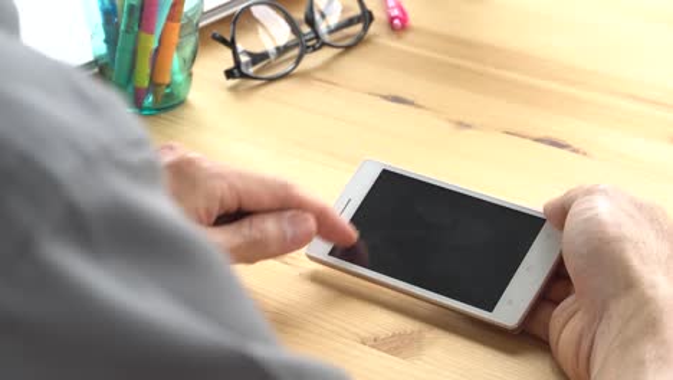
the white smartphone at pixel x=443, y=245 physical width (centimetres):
6
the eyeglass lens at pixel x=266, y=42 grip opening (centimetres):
5
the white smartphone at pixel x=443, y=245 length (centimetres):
12
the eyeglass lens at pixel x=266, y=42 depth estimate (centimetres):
112
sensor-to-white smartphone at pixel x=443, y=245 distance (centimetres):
93
